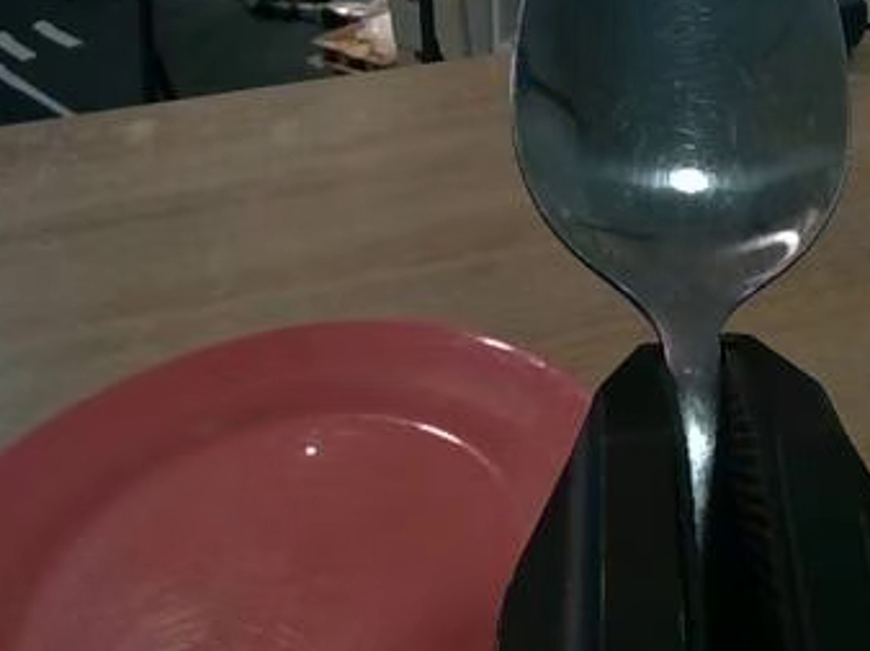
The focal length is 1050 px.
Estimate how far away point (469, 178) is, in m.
0.53
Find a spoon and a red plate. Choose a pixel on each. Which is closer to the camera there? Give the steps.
Spoon: pixel (678, 83), depth ≈ 12.2 cm
Red plate: pixel (212, 626), depth ≈ 27.8 cm
Compare the depths: 12.2 < 27.8
Closer: spoon
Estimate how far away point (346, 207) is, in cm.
50.4
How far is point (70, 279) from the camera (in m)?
0.46
